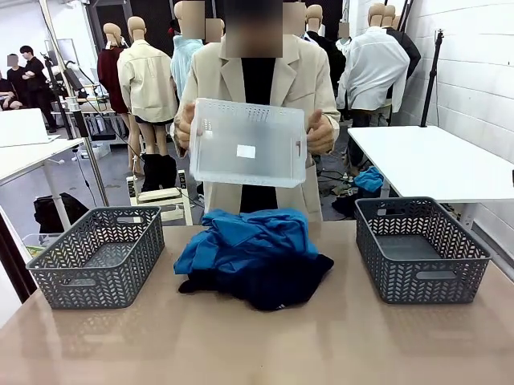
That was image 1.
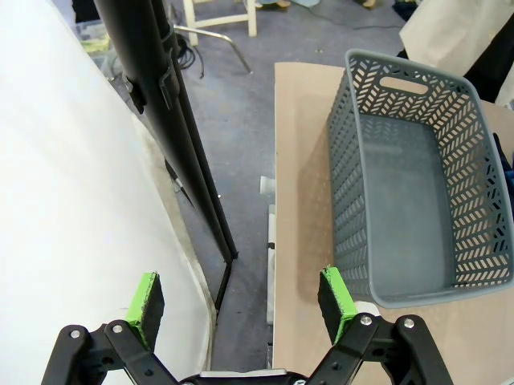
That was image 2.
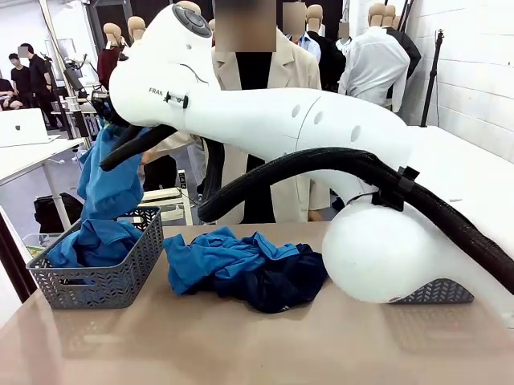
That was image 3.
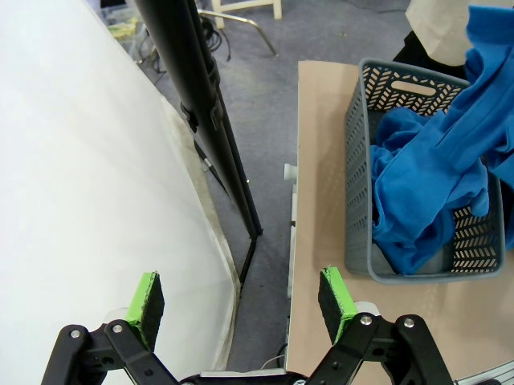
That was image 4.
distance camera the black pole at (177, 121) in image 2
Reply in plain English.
20.1 cm.
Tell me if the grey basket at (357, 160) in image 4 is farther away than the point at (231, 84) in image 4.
nope
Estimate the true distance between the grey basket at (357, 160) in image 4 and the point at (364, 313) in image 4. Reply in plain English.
Roughly 30.8 cm in a straight line.
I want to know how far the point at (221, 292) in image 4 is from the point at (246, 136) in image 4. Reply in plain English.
Around 78.8 cm.
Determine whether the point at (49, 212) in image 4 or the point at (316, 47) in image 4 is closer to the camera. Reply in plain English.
The point at (49, 212) in image 4 is closest.
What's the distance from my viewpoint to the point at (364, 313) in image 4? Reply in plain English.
Roughly 9.7 cm.
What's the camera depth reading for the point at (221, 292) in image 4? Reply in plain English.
It's 100.3 cm away.
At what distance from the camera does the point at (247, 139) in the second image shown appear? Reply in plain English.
Roughly 142.8 cm.
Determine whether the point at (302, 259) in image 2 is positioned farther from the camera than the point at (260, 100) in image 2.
nope
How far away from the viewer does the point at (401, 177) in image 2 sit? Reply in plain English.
Approximately 40.5 cm.
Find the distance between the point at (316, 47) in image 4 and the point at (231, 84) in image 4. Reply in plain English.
It comes to 56.4 cm.
